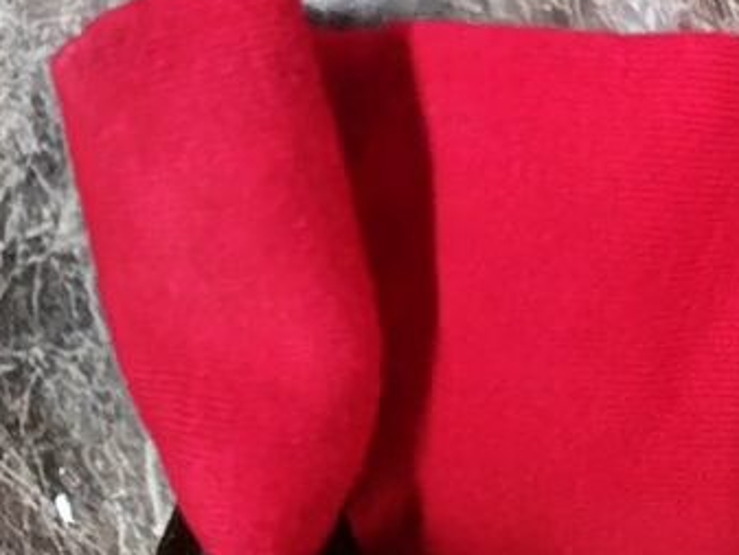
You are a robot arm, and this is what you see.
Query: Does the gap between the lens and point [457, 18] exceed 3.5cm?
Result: yes
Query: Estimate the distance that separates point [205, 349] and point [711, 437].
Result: 5.2cm
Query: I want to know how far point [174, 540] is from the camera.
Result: 6.5cm
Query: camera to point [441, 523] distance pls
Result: 8.2cm
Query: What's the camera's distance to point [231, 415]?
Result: 6.5cm
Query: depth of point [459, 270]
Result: 7.6cm
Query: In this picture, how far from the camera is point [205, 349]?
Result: 6.5cm
